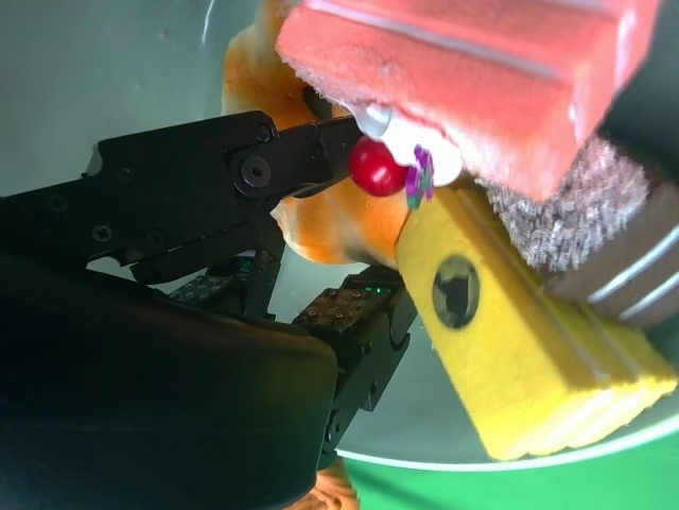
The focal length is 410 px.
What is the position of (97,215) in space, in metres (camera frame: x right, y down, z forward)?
(-0.053, -0.008, 0.087)

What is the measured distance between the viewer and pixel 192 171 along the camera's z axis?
100 mm

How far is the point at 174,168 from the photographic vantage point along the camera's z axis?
0.097 meters

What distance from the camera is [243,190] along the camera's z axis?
10.8 centimetres

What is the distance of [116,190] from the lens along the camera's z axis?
8.9 centimetres

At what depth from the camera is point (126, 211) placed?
9.1 cm

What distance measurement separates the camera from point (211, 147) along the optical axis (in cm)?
10.2

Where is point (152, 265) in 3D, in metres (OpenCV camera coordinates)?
(-0.047, 0.003, 0.100)

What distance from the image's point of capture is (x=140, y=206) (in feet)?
0.304

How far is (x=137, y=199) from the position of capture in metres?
0.092

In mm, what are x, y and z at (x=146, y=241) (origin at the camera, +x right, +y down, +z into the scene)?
(-46, -3, 94)

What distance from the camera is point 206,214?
10.3 cm
